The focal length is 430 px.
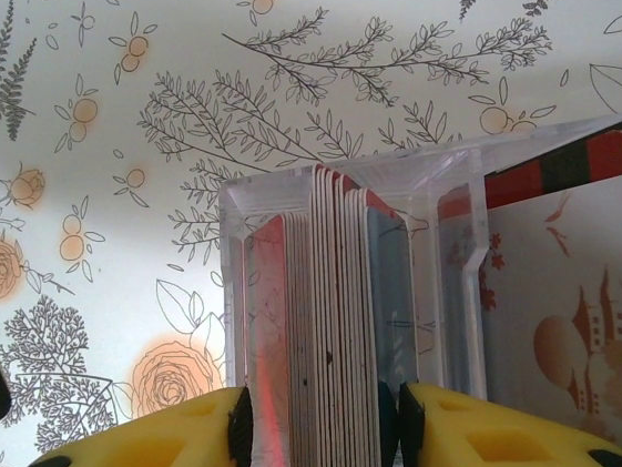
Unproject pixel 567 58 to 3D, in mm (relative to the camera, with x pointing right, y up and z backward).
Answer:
(85, 58, -141)

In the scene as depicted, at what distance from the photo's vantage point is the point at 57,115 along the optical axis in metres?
0.199

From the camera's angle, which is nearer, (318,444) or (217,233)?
(318,444)

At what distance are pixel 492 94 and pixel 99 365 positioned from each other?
184mm

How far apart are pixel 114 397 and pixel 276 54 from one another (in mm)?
152

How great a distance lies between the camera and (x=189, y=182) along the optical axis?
176 millimetres

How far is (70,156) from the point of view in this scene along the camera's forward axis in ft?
0.636

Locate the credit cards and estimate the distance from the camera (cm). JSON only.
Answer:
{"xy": [329, 330], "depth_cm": 7.9}

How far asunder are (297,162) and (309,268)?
3.32 inches

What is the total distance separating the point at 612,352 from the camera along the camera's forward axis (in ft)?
0.217

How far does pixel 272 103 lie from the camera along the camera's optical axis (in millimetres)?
169

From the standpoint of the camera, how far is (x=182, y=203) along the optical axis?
0.176 meters

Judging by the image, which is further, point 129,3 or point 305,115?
point 129,3

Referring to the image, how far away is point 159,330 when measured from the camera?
0.172 metres

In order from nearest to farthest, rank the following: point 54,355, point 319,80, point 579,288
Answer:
point 579,288 < point 319,80 < point 54,355

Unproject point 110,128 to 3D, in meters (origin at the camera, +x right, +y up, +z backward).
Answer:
(-0.087, 0.046, -0.190)

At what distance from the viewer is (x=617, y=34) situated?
0.138 m

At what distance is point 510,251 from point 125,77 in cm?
17.5
